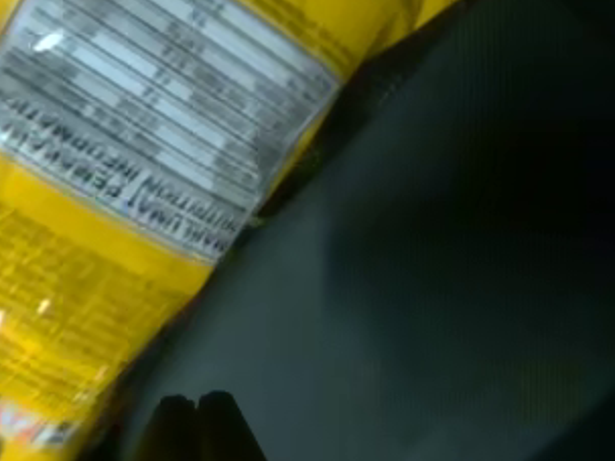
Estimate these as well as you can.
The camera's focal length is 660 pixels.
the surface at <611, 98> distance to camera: 11.9 centimeters
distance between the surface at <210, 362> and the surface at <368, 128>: 5.7 centimeters
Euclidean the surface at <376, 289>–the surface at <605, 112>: 4.9 centimeters
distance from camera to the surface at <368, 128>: 12.0 centimeters
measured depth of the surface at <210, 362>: 13.6 centimeters
